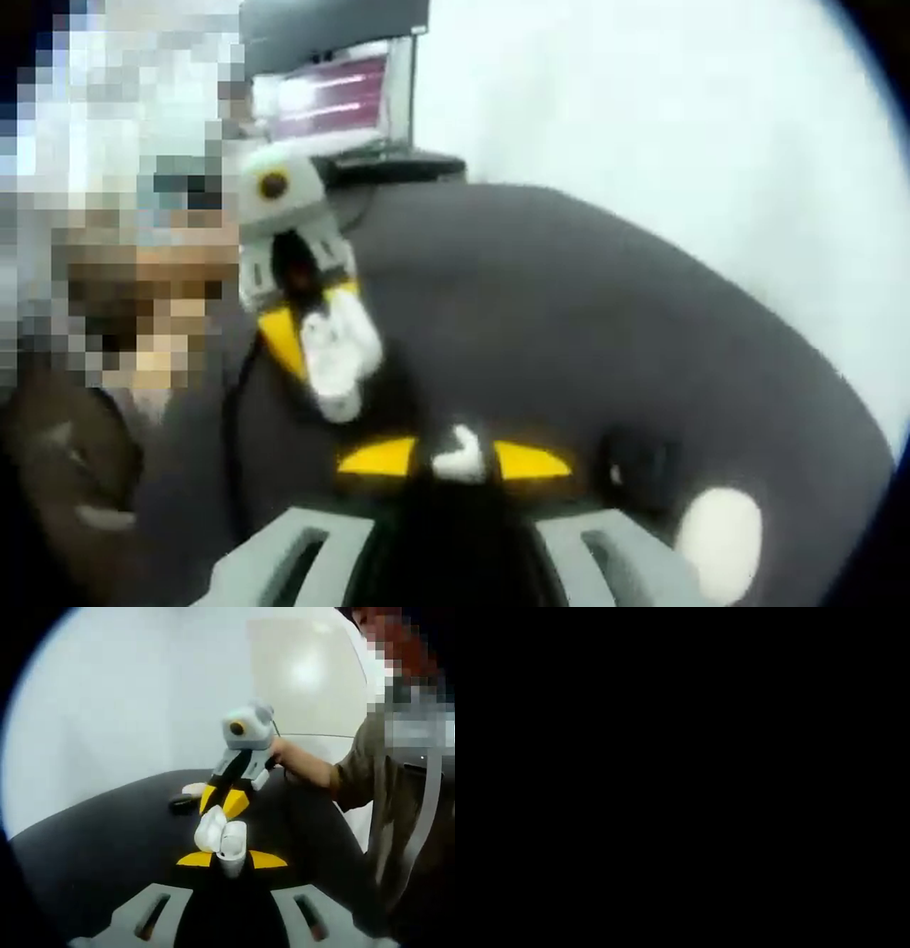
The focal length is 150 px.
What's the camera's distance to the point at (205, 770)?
approx. 69 centimetres

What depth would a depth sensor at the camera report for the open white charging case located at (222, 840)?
approx. 10 centimetres

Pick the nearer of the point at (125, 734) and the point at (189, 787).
the point at (189, 787)

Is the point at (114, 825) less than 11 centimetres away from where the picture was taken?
no

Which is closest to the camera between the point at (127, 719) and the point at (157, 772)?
the point at (127, 719)

